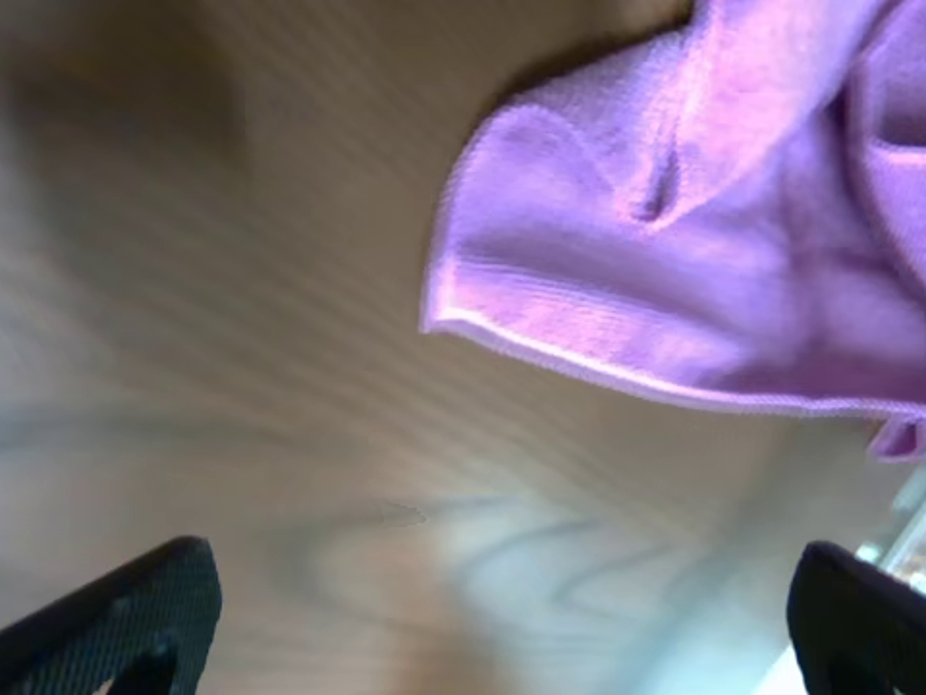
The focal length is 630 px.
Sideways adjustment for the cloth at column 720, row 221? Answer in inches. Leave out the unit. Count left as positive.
-3.5
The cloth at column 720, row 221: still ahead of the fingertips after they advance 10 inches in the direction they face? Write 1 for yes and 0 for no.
0
